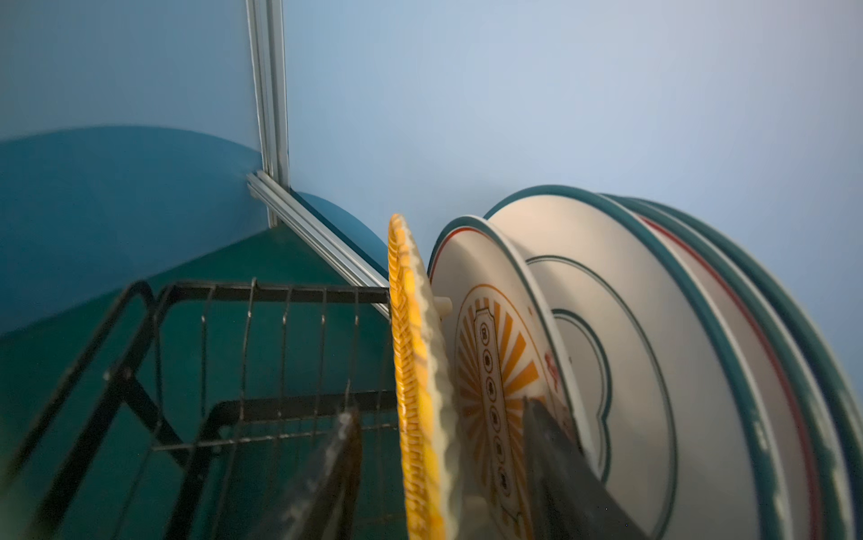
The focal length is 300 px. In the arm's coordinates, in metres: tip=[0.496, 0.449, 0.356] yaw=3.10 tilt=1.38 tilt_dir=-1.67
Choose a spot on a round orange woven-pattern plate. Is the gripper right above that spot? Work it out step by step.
Round orange woven-pattern plate: pixel (424, 426)
Going straight down, the gripper lands at: (430, 420)
Error right in the picture ≈ -0.006 m
Error up in the picture ≈ -0.008 m
Picture right, in the arm's axes = (cos(yaw), sin(yaw)) = (cos(3.10), sin(3.10)) = (-0.999, 0.042)
Picture up, in the arm's axes = (-sin(yaw), cos(yaw)) = (-0.042, -0.999)
Move = error right × picture right + error up × picture up = -0.006 × (-0.999, 0.042) + (-0.008) × (-0.042, -0.999) = (0.006, 0.008) m
Target = tip + move = (0.496, 0.449) + (0.006, 0.008) = (0.502, 0.457) m
Length of the move = √(0.006² + 0.008²) = 0.010 m
Lined up (within 0.02 m)? 0.010 < 0.02, so yes
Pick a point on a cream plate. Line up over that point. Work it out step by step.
Cream plate: pixel (603, 252)
Going straight down, the gripper lands at: (430, 420)
Error right in the picture ≈ 0.059 m
Error up in the picture ≈ 0.047 m
Picture right, in the arm's axes = (cos(yaw), sin(yaw)) = (cos(3.10), sin(3.10)) = (-0.999, 0.042)
Picture up, in the arm's axes = (-sin(yaw), cos(yaw)) = (-0.042, -0.999)
Move = error right × picture right + error up × picture up = 0.059 × (-0.999, 0.042) + 0.047 × (-0.042, -0.999) = (-0.061, -0.044) m
Target = tip + move = (0.496, 0.449) + (-0.061, -0.044) = (0.435, 0.405) m
Length of the move = √((-0.061)² + (-0.044)²) = 0.075 m
Lined up to begin with (within 0.02 m)? 0.075 ≥ 0.02, so no
